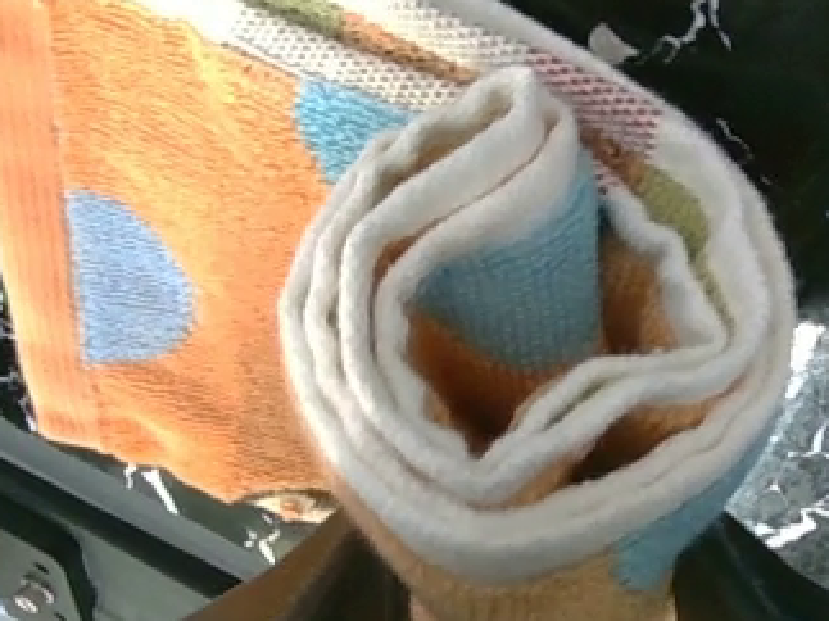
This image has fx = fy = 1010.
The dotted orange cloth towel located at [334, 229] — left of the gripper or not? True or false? true
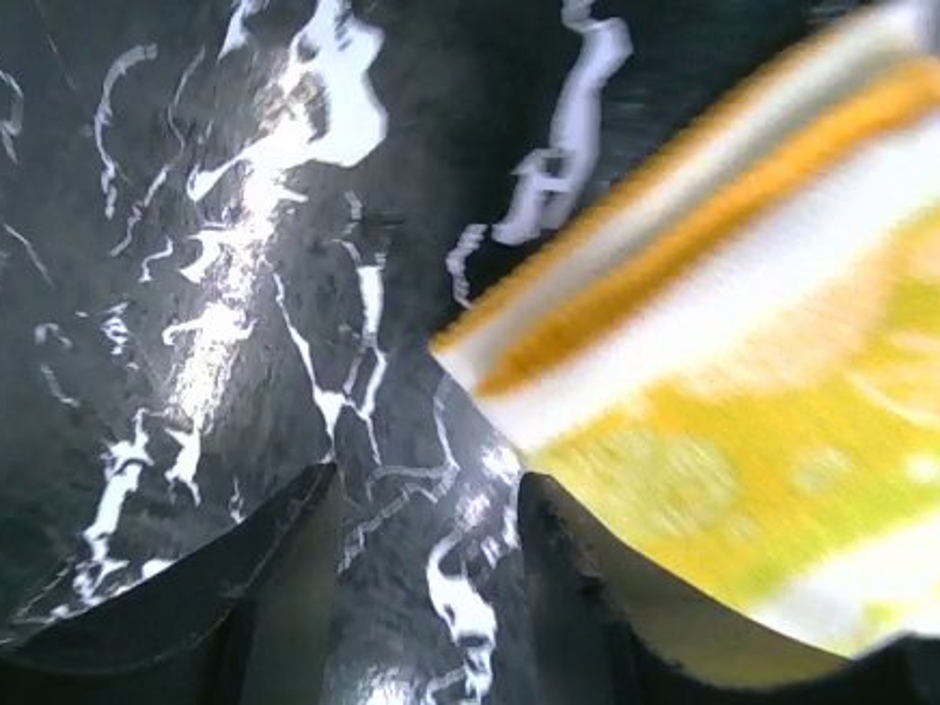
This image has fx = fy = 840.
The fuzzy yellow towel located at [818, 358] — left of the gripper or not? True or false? false
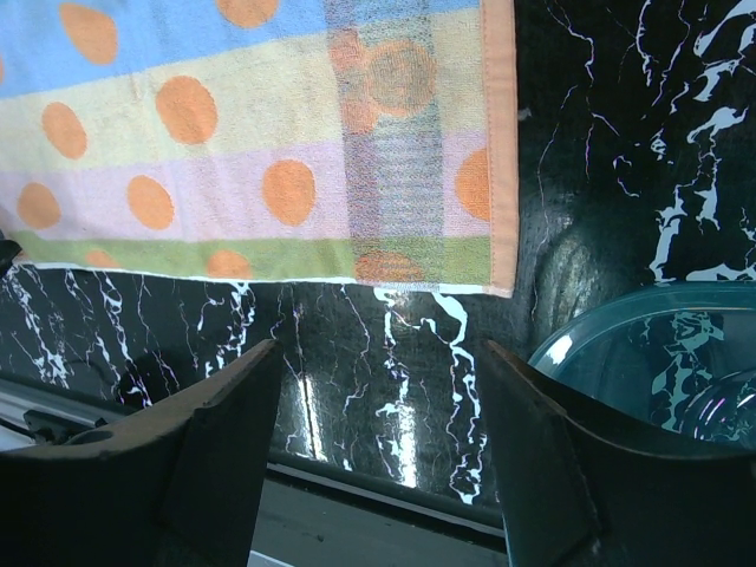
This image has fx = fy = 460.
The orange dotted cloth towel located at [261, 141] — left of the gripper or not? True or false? true
